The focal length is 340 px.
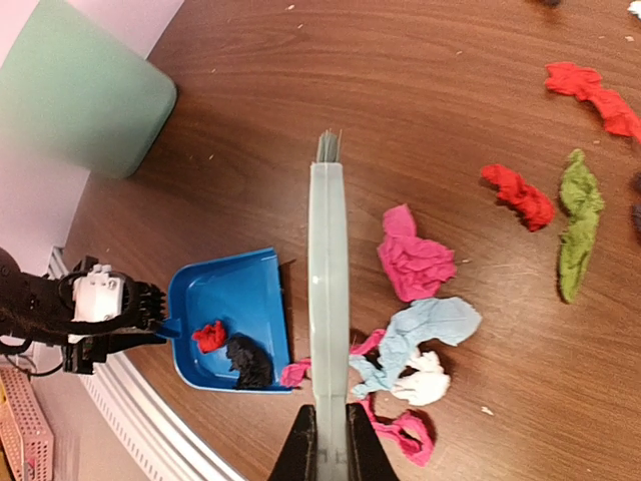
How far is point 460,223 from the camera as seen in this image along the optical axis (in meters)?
0.243

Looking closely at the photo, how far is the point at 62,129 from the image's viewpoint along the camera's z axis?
328mm

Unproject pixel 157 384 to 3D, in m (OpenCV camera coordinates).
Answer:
(-0.203, 0.177, 0.352)

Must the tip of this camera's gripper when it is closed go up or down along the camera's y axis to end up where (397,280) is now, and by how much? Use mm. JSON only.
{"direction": "up", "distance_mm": 24}

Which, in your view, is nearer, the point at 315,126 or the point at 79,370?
the point at 79,370

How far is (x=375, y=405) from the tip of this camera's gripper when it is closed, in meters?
0.172

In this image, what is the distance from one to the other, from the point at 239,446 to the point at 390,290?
21.5 cm

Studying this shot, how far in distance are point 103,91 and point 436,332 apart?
462 millimetres

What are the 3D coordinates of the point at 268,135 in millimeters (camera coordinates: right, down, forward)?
(-60, -109, 349)

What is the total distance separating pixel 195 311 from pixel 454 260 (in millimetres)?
243

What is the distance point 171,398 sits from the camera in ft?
1.108

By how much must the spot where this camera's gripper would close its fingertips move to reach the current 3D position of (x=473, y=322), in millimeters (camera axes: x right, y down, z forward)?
(103, 5, 129)

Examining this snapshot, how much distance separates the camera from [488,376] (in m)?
0.210

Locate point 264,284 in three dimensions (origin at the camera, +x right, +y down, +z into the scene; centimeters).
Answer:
(-5.4, 4.1, 29.7)

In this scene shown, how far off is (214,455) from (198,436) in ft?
0.095

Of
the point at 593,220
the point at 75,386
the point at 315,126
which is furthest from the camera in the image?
the point at 75,386

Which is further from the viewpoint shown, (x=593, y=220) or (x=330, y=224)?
(x=593, y=220)

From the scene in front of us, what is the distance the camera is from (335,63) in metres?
0.332

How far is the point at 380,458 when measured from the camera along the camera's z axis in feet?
0.211

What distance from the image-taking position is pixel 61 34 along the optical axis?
261 millimetres

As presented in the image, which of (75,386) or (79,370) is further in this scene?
(75,386)

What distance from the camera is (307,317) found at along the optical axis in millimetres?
283

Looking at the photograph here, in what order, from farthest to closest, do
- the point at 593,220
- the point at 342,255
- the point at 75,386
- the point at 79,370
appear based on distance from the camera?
the point at 75,386 > the point at 79,370 > the point at 593,220 > the point at 342,255

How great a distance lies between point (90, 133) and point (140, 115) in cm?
7.8

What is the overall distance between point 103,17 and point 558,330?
846 mm

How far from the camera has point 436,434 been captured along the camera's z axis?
0.215 m

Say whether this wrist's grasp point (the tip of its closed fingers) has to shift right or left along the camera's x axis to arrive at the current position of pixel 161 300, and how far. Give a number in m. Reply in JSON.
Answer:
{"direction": "left", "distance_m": 0.120}
